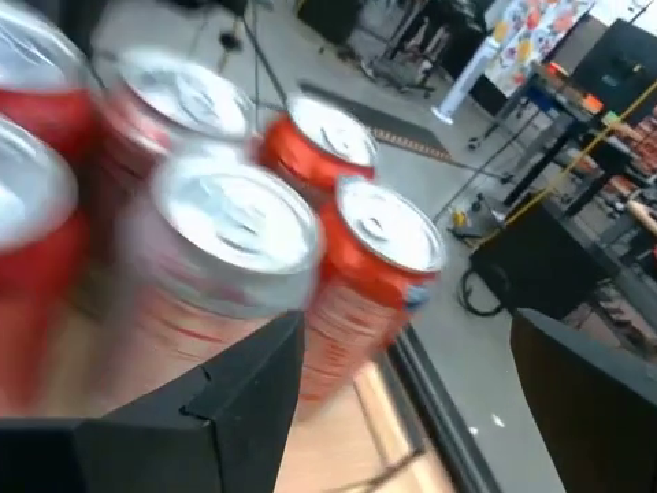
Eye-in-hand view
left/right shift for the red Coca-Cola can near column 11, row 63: Left 12.6 cm
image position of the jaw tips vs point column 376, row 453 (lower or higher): Higher
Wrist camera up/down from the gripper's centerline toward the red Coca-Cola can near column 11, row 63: Up
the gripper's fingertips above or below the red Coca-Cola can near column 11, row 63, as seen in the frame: Below
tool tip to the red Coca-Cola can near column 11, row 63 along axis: 5.6 cm
